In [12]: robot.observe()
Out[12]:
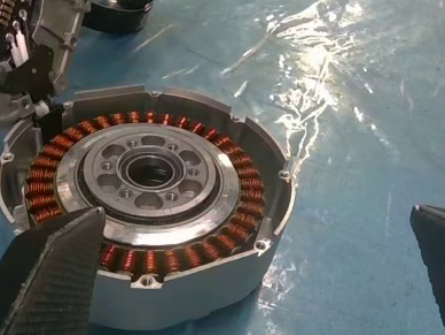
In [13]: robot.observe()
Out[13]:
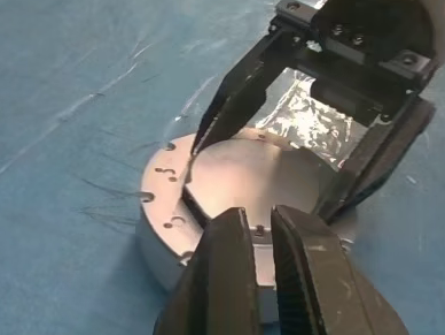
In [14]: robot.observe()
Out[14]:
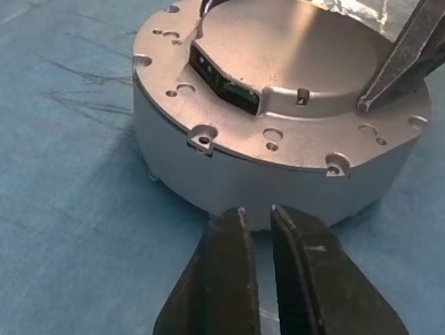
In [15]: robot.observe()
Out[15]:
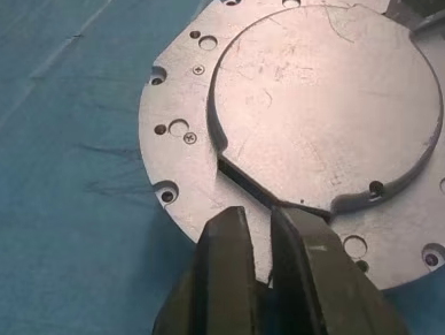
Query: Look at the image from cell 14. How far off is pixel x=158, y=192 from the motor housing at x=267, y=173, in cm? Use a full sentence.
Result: A string stretched from the motor housing at x=267, y=173 to pixel x=158, y=192 would measure 4.7 centimetres.
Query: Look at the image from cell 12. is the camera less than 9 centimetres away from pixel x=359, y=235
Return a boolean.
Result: False
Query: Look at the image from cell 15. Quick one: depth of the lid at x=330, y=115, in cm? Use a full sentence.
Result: The camera sees the lid at x=330, y=115 at a depth of 11.5 centimetres.
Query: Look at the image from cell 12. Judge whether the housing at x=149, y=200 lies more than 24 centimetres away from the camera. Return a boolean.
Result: False
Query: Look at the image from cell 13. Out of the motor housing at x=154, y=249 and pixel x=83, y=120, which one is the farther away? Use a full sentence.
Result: Out of the motor housing at x=154, y=249 and pixel x=83, y=120, the one further from the camera is pixel x=83, y=120.
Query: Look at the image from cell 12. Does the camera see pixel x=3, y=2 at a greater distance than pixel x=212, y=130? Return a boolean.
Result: False
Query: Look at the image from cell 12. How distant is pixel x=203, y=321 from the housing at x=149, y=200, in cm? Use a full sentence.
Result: Going straight from the housing at x=149, y=200 to pixel x=203, y=321 covers 4.3 centimetres.
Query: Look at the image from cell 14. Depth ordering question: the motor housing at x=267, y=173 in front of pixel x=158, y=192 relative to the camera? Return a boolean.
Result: True
